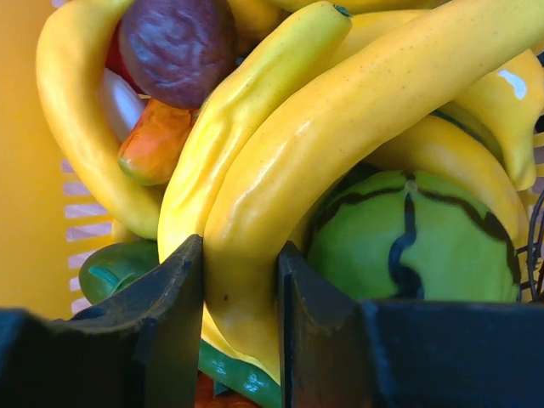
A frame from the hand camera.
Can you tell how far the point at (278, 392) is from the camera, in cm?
17.7 centimetres
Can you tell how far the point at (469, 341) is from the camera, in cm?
3.3 centimetres
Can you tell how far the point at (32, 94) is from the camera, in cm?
20.9 centimetres
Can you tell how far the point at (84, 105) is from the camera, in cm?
19.5 centimetres
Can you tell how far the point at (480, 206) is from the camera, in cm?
13.3 centimetres
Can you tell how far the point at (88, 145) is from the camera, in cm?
19.7 centimetres
